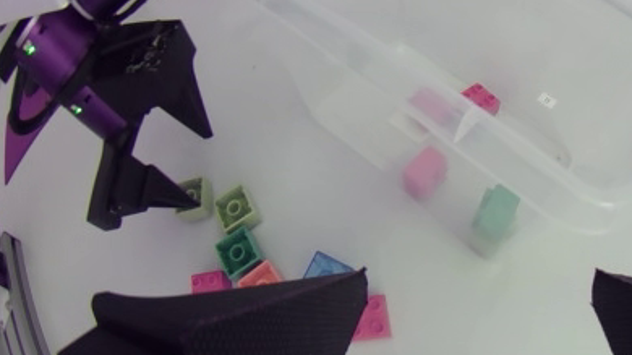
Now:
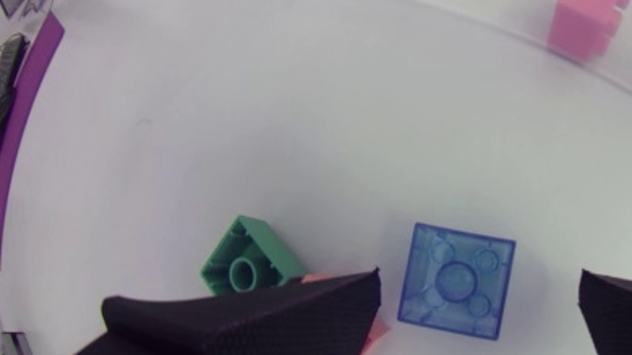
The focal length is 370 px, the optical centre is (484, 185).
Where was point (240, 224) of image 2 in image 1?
[242, 230]
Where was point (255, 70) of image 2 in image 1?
[264, 155]
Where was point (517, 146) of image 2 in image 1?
[374, 233]
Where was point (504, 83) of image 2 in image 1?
[378, 202]
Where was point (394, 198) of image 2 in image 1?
[314, 241]
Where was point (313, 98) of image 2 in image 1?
[290, 182]
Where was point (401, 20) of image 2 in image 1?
[341, 155]
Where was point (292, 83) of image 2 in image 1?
[281, 171]
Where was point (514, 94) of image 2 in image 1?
[380, 208]
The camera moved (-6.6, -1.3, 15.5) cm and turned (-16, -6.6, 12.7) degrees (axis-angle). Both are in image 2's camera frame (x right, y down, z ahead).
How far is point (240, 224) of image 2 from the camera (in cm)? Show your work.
In image 1: (242, 230)
Lens distortion: too large to triangulate
Depth: about 11.4 cm
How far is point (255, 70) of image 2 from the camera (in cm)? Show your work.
In image 1: (264, 155)
Lens distortion: too large to triangulate
Depth: about 14.9 cm
